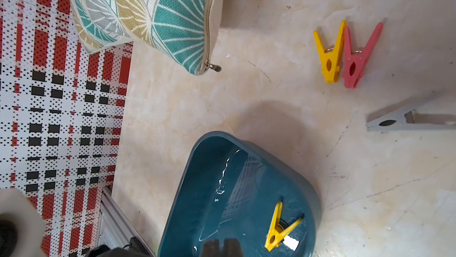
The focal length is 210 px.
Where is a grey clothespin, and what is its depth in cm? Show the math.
Location: (399, 117)
Edge pixels: (411, 97), (413, 130)
Span in pixels = sqrt((413 - 411)^2 + (130 - 97)^2) = 33 px
Real span: about 2.7 cm
Distance = focal length * real span / span in pixels = 210 * 2.7 / 33 = 17.2 cm
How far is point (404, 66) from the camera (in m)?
0.18
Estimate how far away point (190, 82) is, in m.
0.36
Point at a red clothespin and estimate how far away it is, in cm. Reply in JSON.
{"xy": [354, 61], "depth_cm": 19.2}
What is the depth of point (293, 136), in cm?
24.1
